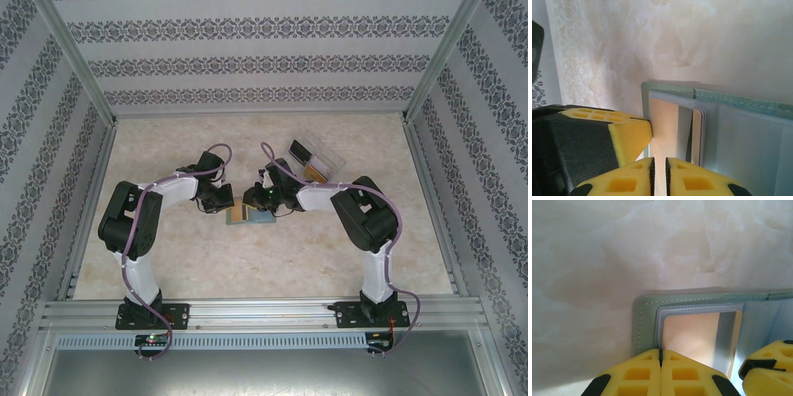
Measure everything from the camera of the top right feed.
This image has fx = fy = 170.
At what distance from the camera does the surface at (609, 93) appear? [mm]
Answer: approx. 209mm
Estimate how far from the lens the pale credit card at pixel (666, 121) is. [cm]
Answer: approx. 12.3cm
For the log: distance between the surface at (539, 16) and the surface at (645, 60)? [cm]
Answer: approx. 51.7cm
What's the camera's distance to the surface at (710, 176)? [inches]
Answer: approx. 2.7in
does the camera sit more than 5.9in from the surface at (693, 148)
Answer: no
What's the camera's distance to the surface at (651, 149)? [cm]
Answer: approx. 14.3cm
